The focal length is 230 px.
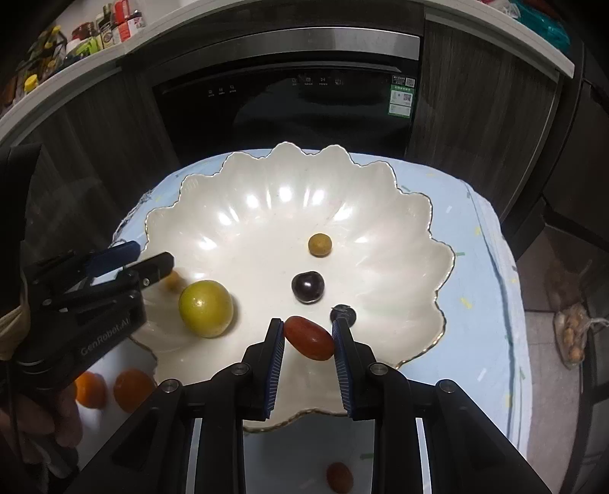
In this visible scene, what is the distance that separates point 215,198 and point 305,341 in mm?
210

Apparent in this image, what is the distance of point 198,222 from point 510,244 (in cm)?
68.7

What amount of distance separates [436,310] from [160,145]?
693mm

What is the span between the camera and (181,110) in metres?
0.406

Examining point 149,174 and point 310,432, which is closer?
point 310,432

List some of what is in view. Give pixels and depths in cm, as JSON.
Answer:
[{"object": "oblong red cherry tomato", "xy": [309, 337], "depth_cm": 10.7}]

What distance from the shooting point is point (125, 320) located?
0.085 metres

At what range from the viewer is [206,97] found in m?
0.380

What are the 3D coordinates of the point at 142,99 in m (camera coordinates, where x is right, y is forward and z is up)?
(-0.413, 0.361, 0.406)

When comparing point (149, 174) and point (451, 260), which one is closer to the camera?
point (451, 260)

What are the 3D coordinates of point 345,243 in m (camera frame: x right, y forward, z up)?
(0.038, 0.242, 0.021)

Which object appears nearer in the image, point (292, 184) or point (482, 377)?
point (482, 377)

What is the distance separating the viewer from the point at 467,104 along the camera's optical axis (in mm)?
288

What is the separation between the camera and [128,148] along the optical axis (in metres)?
0.388

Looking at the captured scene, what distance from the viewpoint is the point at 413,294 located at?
169 mm

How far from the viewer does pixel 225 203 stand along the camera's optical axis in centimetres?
25.5

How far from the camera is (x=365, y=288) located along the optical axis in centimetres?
20.9

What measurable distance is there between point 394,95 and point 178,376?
49.4 cm
